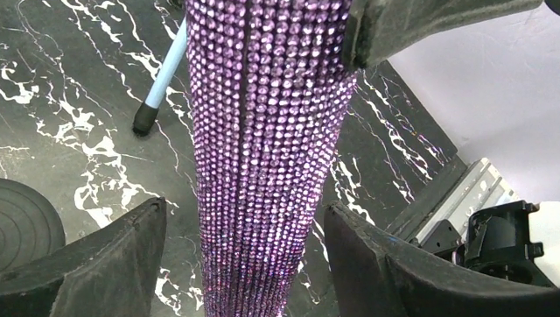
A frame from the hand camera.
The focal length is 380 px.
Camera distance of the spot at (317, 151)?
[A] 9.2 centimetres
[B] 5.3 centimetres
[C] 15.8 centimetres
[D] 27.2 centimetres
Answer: A
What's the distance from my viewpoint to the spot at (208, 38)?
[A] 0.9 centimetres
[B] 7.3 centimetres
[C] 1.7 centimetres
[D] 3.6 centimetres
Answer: B
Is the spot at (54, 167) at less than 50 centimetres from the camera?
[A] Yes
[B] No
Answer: A
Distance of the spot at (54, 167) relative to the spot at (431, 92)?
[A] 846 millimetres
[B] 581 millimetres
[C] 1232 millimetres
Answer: B
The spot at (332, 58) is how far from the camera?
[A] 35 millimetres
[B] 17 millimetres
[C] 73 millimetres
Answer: C
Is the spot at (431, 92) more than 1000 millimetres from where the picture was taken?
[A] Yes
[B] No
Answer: B
